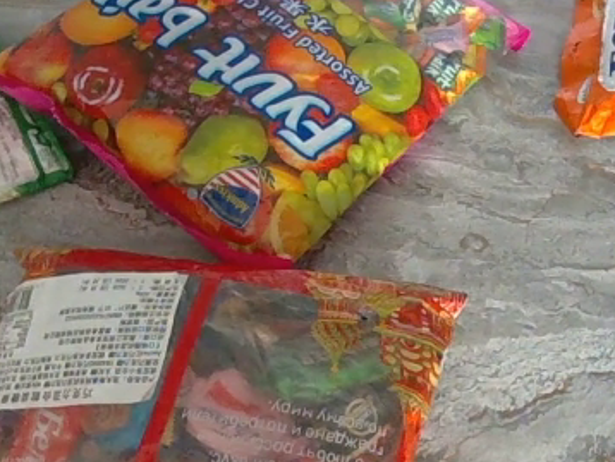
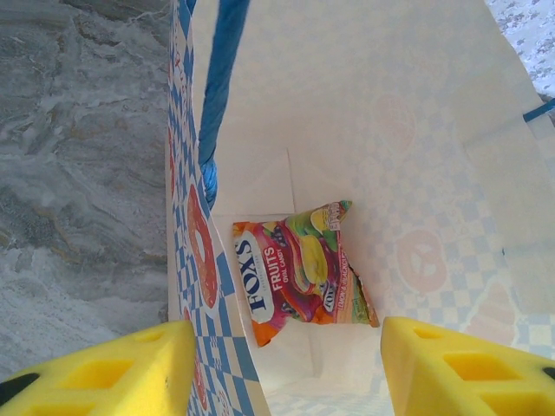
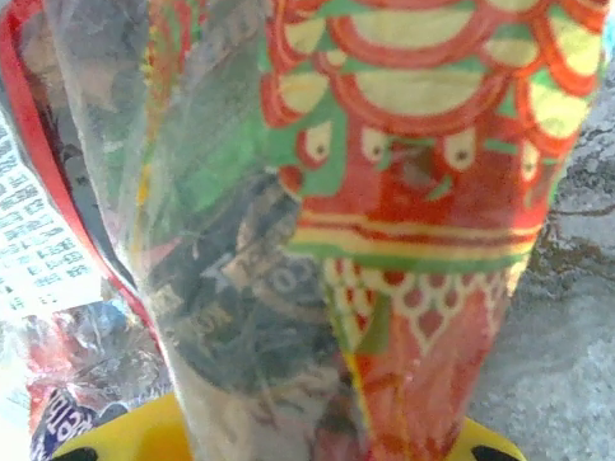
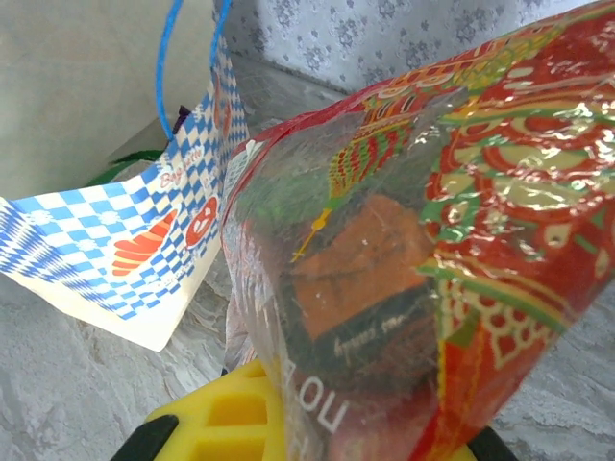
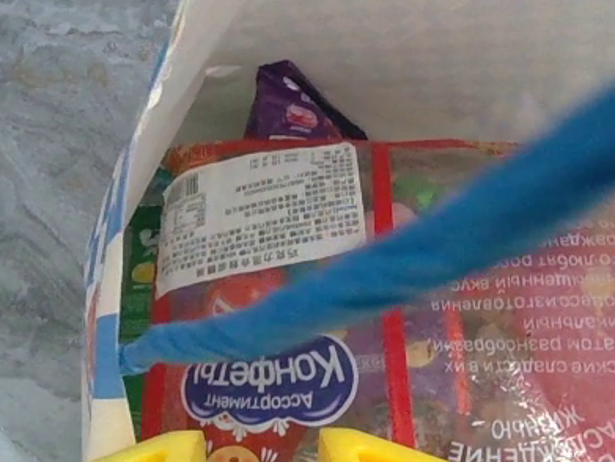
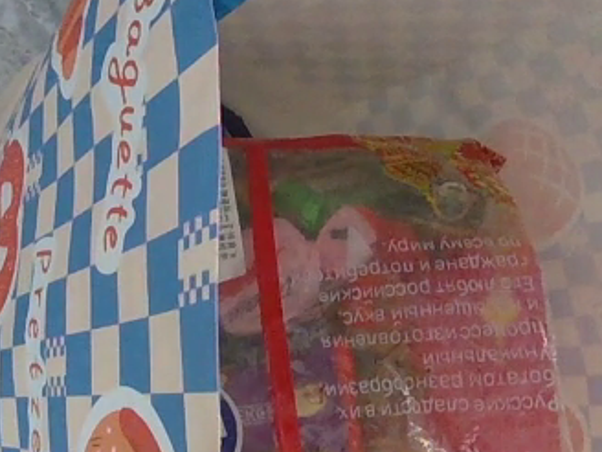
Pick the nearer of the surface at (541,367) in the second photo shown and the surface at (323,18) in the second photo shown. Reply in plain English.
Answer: For the surface at (541,367) in the second photo shown versus the surface at (323,18) in the second photo shown, closer to the camera is the surface at (541,367) in the second photo shown.
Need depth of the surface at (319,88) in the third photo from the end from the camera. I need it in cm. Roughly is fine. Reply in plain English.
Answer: Looking through the camera, the surface at (319,88) in the third photo from the end is about 67 cm away.
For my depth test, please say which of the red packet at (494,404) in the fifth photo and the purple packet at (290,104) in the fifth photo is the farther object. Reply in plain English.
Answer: Out of the red packet at (494,404) in the fifth photo and the purple packet at (290,104) in the fifth photo, the one further from the camera is the purple packet.
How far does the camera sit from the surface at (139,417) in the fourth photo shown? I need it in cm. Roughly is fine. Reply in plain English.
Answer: Relative to the camera, the surface at (139,417) in the fourth photo shown sits at a depth of 40 cm.
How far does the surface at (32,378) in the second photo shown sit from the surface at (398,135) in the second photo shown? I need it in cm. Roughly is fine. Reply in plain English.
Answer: distance from the surface at (398,135) in the second photo shown to the surface at (32,378) in the second photo shown is roughly 28 cm
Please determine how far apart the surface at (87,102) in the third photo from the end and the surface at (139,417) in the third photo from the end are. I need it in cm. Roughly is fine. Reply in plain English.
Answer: The vector from the surface at (87,102) in the third photo from the end to the surface at (139,417) in the third photo from the end has a length of 36 cm.
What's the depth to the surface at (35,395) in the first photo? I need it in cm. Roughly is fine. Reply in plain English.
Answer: The surface at (35,395) in the first photo lies at roughly 27 cm from the camera.
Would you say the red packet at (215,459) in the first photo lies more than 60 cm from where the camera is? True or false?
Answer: False
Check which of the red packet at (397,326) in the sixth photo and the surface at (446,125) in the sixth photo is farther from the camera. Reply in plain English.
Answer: Comparing the red packet at (397,326) in the sixth photo with the surface at (446,125) in the sixth photo, the object at greater depth is the surface at (446,125) in the sixth photo.
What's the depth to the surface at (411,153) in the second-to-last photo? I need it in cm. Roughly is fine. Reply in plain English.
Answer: The picture puts the surface at (411,153) in the second-to-last photo at a depth of 27 cm.
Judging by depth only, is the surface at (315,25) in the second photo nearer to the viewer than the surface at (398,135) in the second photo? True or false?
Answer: True
